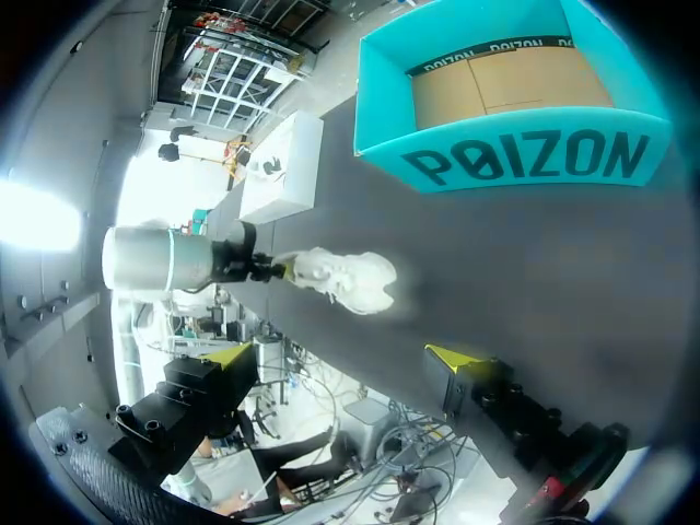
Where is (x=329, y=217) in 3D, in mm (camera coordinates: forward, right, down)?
(548, -31, -116)

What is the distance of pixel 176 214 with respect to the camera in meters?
3.669

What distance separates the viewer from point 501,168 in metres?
0.212

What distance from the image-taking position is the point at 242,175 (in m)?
4.109

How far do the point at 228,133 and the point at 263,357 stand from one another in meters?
4.779

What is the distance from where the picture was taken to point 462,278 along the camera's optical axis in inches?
11.97

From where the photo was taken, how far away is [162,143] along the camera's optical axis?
3.239m

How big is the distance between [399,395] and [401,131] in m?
0.458

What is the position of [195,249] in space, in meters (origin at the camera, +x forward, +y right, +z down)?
(0.315, -0.235, -0.025)

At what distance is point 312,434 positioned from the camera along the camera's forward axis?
1.843m

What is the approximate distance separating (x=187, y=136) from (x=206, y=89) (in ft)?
4.155

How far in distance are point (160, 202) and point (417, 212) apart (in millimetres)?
4917

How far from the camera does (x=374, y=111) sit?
0.283 metres

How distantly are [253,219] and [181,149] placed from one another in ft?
15.251

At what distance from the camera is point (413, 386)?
346mm

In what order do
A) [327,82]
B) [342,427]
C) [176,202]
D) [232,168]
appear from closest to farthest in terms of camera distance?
[342,427], [327,82], [176,202], [232,168]

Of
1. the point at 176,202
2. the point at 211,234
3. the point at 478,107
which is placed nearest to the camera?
the point at 478,107

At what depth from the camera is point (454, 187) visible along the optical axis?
0.998 ft

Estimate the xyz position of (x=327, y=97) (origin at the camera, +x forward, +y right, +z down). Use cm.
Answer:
(211.1, -16.9, -189.1)

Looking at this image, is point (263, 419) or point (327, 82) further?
point (263, 419)

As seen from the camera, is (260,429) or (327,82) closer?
(327,82)

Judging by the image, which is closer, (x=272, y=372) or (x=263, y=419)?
(x=272, y=372)

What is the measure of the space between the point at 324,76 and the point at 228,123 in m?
2.848
